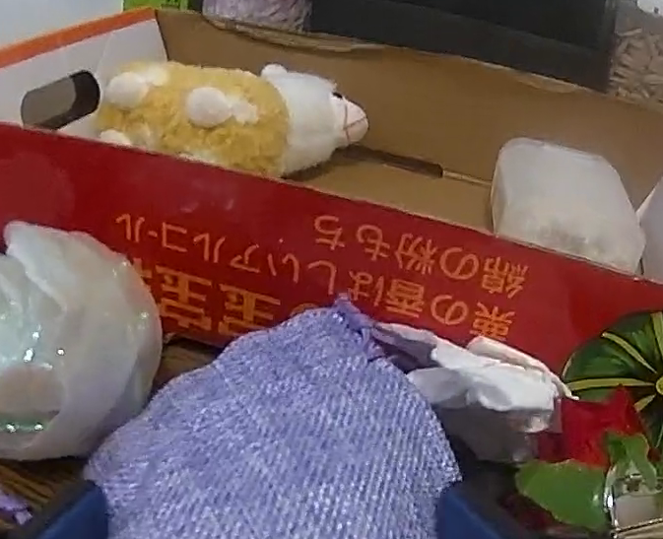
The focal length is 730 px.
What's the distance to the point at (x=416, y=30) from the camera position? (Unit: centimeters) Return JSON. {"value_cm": 62}
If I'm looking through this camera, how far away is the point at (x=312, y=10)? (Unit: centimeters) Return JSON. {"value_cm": 71}
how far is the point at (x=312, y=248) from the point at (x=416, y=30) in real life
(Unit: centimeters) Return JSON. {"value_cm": 47}
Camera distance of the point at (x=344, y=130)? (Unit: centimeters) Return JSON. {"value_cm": 38}
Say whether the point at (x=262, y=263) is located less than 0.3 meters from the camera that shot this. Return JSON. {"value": true}
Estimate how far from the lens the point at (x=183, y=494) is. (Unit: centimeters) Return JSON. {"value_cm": 12}
